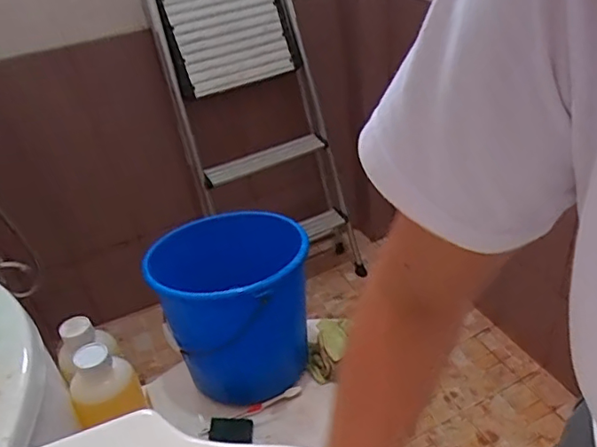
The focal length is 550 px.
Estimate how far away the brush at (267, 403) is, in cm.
93.3
